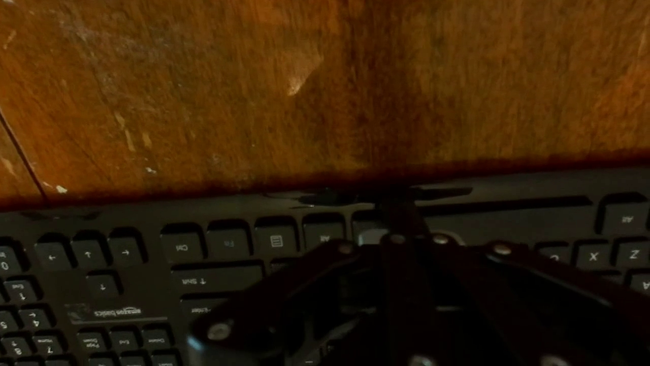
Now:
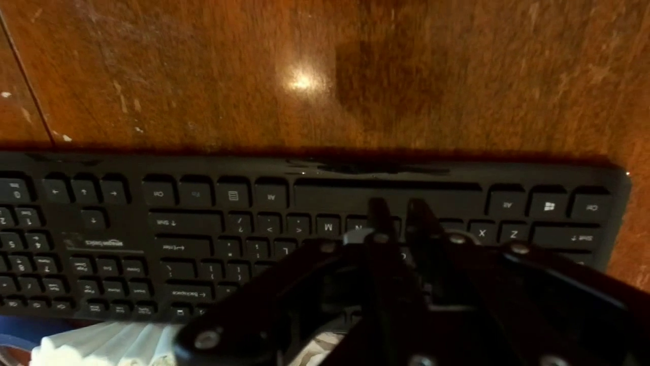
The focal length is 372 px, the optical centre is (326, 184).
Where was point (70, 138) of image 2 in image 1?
[65, 189]
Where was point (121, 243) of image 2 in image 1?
[138, 310]
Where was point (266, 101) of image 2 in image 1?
[310, 119]
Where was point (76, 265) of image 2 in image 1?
[85, 342]
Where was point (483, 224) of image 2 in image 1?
[594, 246]
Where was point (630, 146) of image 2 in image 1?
out of view
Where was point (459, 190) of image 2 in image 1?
[563, 207]
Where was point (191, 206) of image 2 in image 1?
[224, 258]
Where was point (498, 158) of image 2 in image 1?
[605, 162]
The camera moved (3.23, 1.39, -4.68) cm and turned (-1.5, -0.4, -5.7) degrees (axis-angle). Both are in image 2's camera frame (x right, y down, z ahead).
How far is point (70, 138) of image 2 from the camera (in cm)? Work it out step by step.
Same point in image 1: (65, 189)
Lens distortion: small
Without the rotation = (65, 189) rotated by (1.5, 0.4, 5.7) degrees = (70, 154)
Parallax in y = 154 - 138 = 16 px
Pixels from centre = 154 - 184 = -30 px
Depth = (focal length × move down - pixels from centre × move ahead) / parallax = (372 × 1.39 - (-30) × (-4.68)) / 16 = (517.08 - 140.4) / 16 = 376.68 / 16 = 23.5 cm
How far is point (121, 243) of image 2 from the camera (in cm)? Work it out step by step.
Same point in image 1: (138, 310)
Lens distortion: small
Without the rotation = (138, 310) rotated by (1.5, 0.4, 5.7) degrees = (132, 280)
Parallax in y = 280 - 243 = 37 px
Pixels from centre = 280 - 184 = 96 px
Depth = (focal length × move down - pixels from centre × move ahead) / parallax = (372 × 1.39 - 96 × (-4.68)) / 37 = (517.08 - (-449.28)) / 37 = 966.36 / 37 = 26.1 cm
